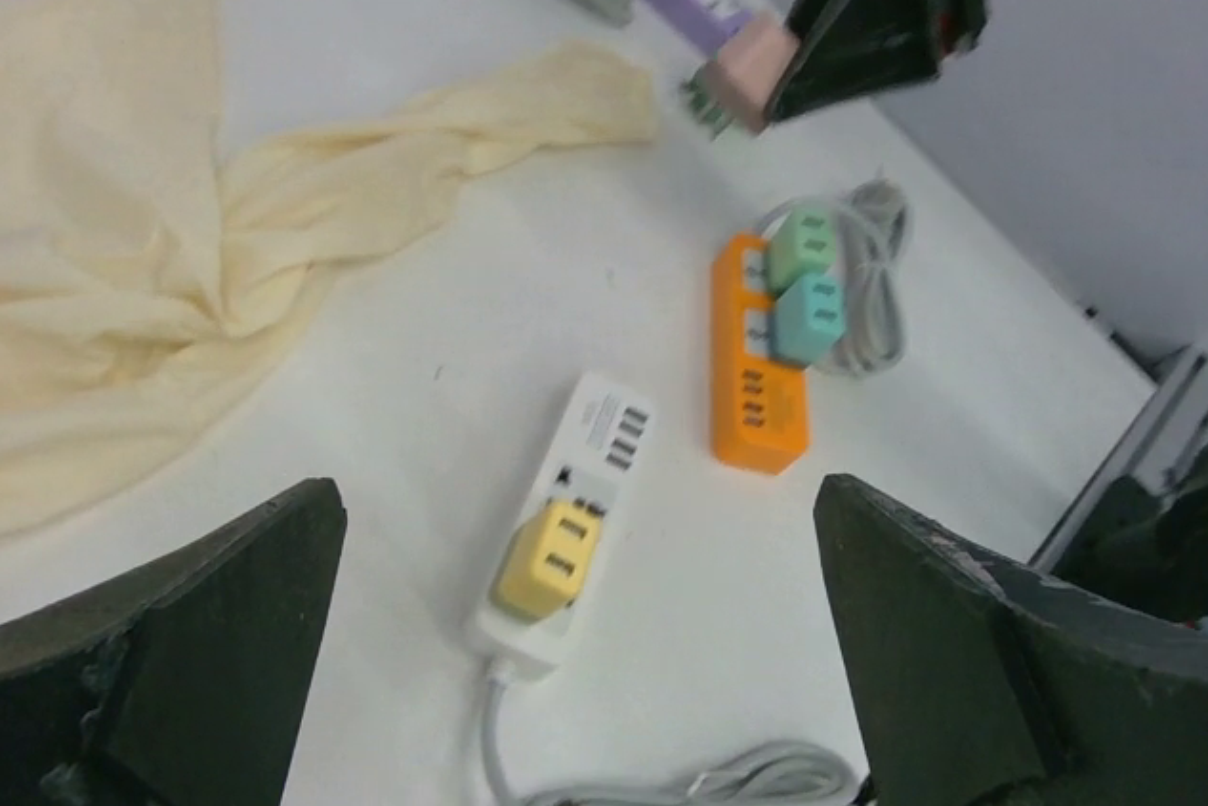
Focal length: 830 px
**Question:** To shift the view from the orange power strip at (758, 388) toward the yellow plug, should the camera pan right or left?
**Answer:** left

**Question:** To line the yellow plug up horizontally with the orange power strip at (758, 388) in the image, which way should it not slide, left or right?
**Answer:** left

